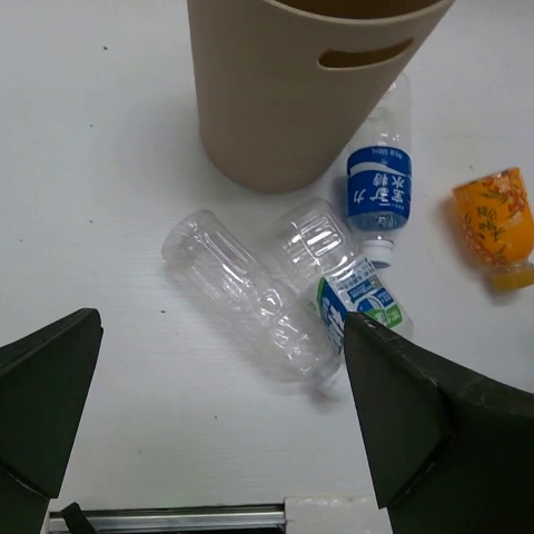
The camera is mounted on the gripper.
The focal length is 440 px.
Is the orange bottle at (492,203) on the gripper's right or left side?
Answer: Right.
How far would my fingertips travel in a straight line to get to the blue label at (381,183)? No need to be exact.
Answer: 13 inches.
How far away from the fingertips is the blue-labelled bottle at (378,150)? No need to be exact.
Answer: 13 inches.
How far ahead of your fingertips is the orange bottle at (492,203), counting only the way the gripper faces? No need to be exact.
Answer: 9 inches.
